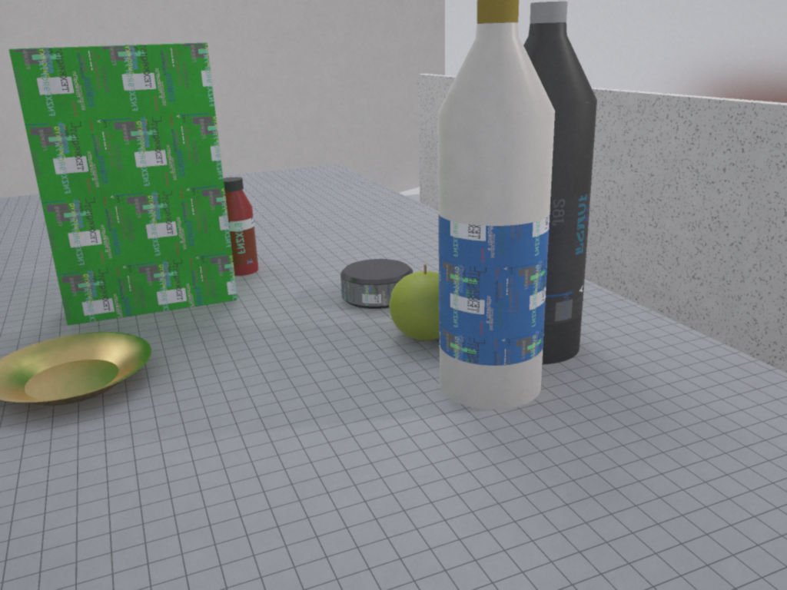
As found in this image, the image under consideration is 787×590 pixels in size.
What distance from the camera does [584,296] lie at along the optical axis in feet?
2.619

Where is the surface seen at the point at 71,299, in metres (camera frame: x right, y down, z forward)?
(-0.352, 0.005, 0.755)

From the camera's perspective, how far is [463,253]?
0.529 meters

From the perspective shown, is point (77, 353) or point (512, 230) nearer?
point (512, 230)

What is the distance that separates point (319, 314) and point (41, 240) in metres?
0.591

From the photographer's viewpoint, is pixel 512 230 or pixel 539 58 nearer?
pixel 512 230

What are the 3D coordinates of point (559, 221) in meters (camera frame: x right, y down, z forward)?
(0.142, -0.063, 0.592)

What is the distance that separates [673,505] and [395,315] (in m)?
0.316

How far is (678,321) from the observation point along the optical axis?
1028mm

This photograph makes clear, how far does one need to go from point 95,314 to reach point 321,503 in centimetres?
43.7

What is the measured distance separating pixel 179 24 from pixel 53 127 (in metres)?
3.637

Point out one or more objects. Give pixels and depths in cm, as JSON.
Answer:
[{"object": "bottle", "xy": [493, 218], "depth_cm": 51.0}]

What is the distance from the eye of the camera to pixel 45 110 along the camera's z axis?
2.260ft

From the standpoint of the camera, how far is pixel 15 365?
64.0 cm

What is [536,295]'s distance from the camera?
54.3cm

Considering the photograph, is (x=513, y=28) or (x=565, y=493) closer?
(x=565, y=493)

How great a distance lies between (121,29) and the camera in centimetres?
369.7

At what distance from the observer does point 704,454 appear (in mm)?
498
